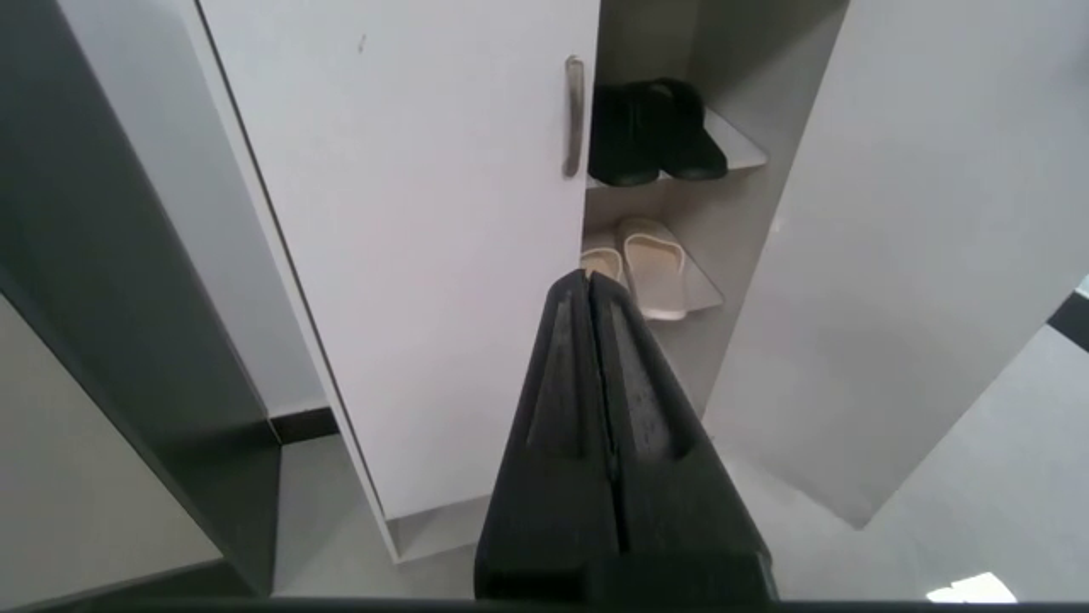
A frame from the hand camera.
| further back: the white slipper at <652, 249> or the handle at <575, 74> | white slipper |
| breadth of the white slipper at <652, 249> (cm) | 8.2 |
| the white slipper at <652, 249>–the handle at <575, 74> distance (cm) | 42.4 |
